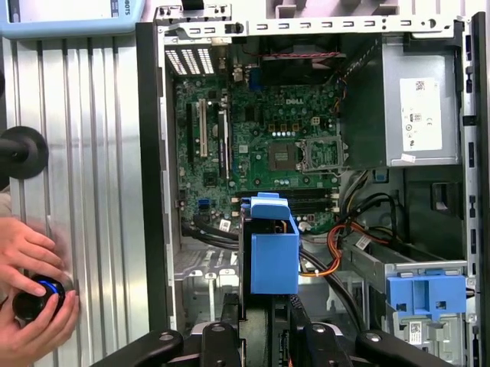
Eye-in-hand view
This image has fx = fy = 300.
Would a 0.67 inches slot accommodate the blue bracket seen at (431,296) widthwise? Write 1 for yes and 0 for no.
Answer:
0
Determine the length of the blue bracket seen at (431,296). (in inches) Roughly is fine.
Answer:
I'd guess 3 inches.
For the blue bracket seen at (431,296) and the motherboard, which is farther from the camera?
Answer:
Probably the motherboard.
